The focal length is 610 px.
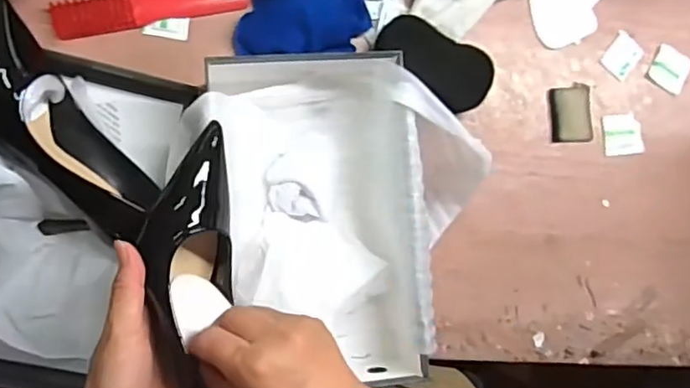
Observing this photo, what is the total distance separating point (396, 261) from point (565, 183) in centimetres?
24.0

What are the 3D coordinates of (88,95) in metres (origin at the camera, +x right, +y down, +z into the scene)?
(-0.246, -0.095, 0.571)

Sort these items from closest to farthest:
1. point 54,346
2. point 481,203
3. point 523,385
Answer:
point 54,346, point 481,203, point 523,385

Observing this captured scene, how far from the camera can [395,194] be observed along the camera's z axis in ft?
1.863

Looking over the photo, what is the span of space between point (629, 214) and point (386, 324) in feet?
1.004

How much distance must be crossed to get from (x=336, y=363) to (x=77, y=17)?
425mm

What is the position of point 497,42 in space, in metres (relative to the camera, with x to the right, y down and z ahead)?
(0.165, -0.165, 0.680)

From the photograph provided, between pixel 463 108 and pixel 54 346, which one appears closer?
pixel 54 346

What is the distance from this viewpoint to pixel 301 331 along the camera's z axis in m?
0.360

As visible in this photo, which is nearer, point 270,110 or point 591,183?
point 270,110

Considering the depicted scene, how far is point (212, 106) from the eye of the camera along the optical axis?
516mm

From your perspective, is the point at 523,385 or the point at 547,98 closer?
the point at 547,98

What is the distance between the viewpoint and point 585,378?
1.094 m

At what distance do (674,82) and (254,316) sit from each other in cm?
58.1

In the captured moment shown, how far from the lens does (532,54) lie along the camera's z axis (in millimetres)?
691

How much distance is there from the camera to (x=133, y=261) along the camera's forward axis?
0.377 m

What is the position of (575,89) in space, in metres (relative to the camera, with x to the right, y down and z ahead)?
(0.252, -0.115, 0.691)

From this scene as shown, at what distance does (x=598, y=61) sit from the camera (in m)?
0.702

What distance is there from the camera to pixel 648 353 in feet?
2.271

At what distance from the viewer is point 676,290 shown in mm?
704

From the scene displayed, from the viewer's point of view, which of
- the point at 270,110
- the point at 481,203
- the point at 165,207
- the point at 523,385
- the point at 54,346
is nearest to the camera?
the point at 165,207

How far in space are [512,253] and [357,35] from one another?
28.5 cm

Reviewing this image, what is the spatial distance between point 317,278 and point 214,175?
186mm
